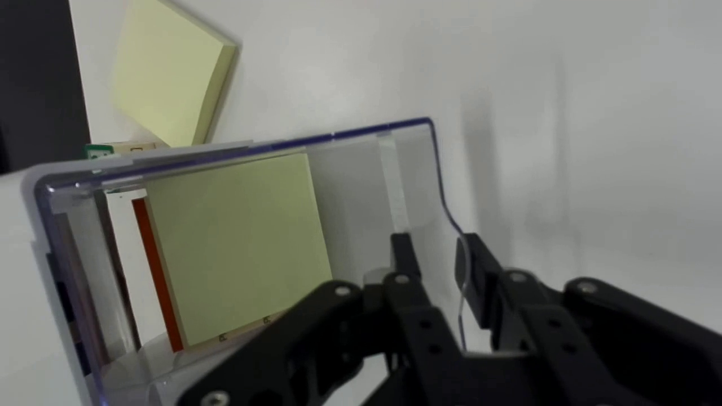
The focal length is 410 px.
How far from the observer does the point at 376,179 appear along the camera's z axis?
8.43 inches

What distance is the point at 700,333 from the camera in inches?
3.92

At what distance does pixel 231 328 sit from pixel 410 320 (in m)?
0.110

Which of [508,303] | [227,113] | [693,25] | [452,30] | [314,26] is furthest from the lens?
[227,113]

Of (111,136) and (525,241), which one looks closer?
(525,241)

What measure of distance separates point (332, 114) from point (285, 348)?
150 mm

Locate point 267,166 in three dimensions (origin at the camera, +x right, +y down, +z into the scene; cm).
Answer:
(-4.4, -1.9, 19.1)

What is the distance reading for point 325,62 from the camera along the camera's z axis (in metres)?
0.217

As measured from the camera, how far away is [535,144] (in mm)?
182

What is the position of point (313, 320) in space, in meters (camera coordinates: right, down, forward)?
(-0.013, 0.029, 0.107)

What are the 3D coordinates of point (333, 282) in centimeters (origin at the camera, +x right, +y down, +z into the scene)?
(-0.9, 2.3, 12.4)

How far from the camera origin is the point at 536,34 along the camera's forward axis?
17.4cm

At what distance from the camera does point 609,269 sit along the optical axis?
179 mm

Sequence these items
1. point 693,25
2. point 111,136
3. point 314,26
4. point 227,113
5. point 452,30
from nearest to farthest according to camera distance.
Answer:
point 693,25
point 452,30
point 314,26
point 227,113
point 111,136

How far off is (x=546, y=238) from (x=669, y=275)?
4.8cm

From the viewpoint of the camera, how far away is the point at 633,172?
16.9 cm

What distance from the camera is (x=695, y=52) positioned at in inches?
6.02

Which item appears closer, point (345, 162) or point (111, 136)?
point (345, 162)

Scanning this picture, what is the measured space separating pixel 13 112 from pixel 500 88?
0.923 m

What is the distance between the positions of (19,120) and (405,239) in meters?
0.905

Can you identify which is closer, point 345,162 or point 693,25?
point 693,25

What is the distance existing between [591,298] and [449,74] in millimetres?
119

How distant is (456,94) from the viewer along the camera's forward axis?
192 mm
